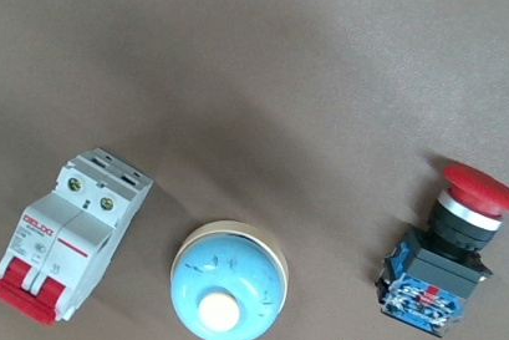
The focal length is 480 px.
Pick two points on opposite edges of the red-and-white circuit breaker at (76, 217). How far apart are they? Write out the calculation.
Real size ≈ 9.0 cm
Edges: (25, 312), (111, 154)
Apparent size = √((111 − 25)² + (312 − 154)²) = 180 px
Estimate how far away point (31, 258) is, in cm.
21.2
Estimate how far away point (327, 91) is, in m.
0.236
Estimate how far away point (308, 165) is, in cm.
24.8
